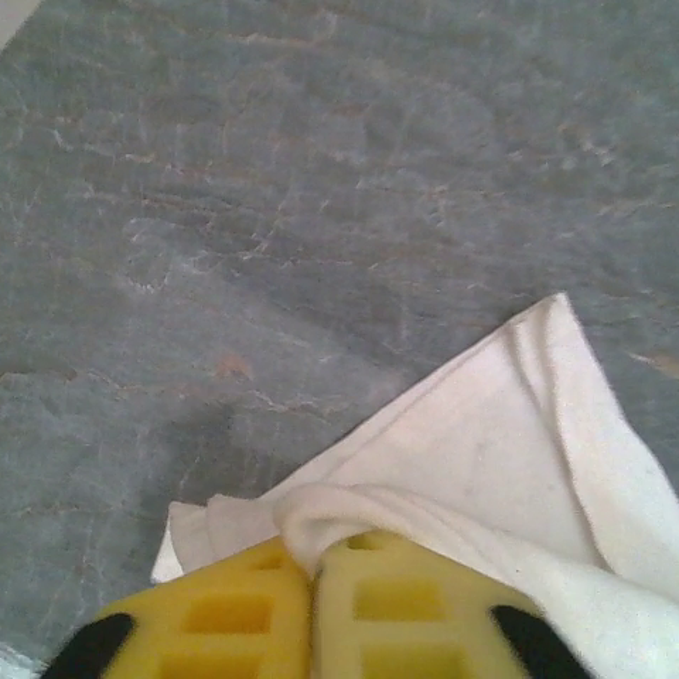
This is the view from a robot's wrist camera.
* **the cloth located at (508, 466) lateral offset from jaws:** 9.7 cm right.
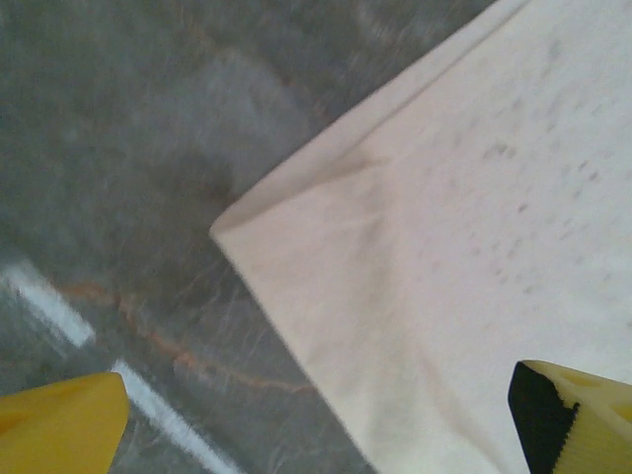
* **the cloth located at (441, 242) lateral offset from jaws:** 6.5 cm right.
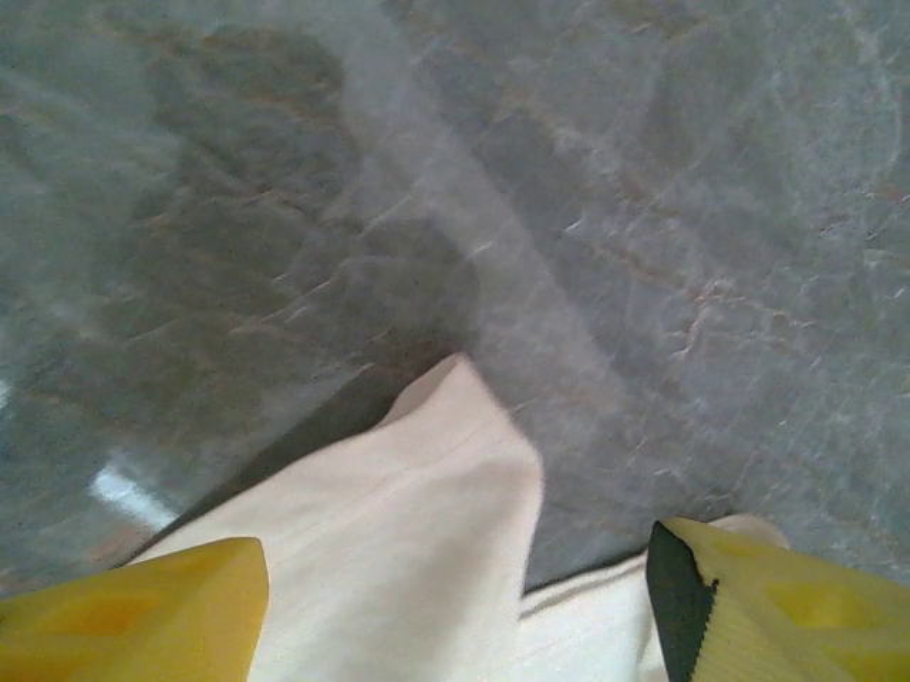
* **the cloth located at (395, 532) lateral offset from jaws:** 1.4 cm left.
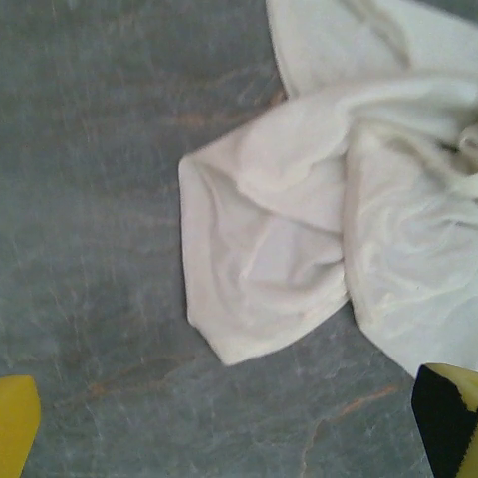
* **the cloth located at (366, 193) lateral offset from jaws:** 11.2 cm right.
